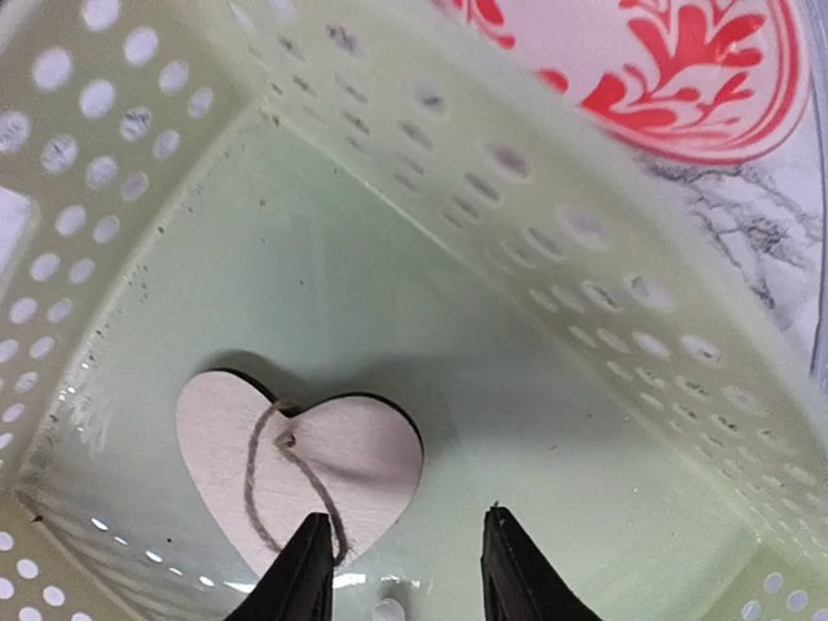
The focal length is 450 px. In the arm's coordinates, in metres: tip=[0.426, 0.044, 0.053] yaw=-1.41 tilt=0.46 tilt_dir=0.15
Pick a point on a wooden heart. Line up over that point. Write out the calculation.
Wooden heart: pixel (357, 443)
Going straight down, the gripper lands at: (405, 484)
Offset right in the image ≈ -0.013 m
Offset up in the image ≈ 0.013 m
Image right, in the arm's axes = (cos(yaw), sin(yaw)) = (cos(-1.41), sin(-1.41)) = (0.160, -0.987)
Image up, in the arm's axes = (-sin(yaw), cos(yaw)) = (0.987, 0.160)
Move = offset right * image right + offset up * image up = -0.013 * (0.160, -0.987) + 0.013 * (0.987, 0.160) = (0.011, 0.015) m
Target = tip + move = (0.426, 0.044) + (0.011, 0.015) = (0.437, 0.059) m
Length of the move = sqrt(0.011^2 + 0.015^2) = 0.019 m
Lined up already (within 0.02 m)? 0.019 < 0.02, so yes
